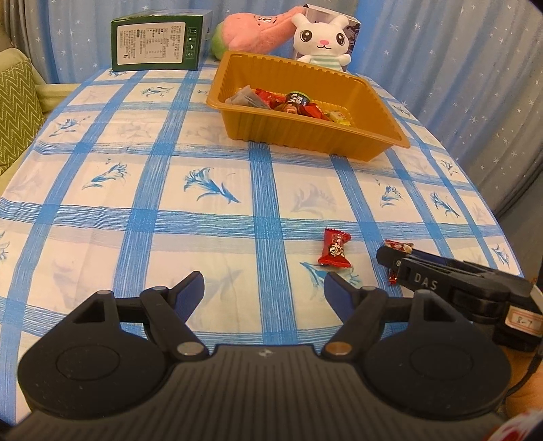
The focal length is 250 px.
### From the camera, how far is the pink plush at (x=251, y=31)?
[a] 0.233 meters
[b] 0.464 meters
b

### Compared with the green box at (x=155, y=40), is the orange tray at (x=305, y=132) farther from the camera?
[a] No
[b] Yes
a

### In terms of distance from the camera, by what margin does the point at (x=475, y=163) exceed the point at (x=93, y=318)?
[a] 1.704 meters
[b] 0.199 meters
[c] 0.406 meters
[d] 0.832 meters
d

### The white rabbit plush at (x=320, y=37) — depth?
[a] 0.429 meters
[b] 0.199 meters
a

